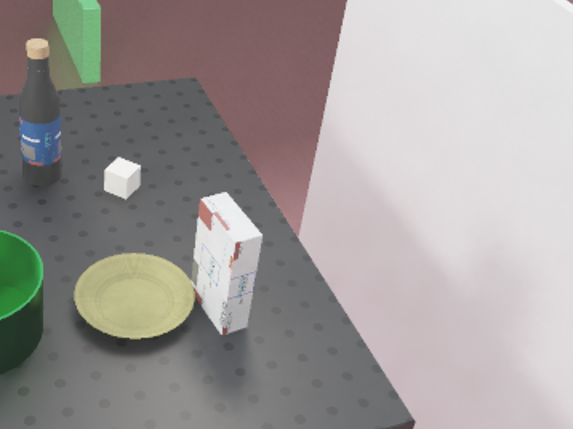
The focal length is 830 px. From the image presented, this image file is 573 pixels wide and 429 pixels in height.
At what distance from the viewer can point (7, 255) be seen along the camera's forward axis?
1061 mm

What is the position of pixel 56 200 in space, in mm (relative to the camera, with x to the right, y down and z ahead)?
(-349, -20, 1249)

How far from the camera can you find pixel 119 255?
3.769 ft

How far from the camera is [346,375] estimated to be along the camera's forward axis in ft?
3.52

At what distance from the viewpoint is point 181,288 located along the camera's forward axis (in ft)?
3.69

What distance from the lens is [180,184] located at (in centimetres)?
132.5

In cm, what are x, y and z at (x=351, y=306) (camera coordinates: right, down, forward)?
(13.8, 19.9, 182.6)

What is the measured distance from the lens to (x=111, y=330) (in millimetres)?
1046

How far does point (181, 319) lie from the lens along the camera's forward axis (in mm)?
1075

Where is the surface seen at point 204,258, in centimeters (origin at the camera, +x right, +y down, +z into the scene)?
(-10.8, 5.7, 108.0)

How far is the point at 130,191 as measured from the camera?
128.1 cm

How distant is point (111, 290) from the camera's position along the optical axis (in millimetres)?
1117
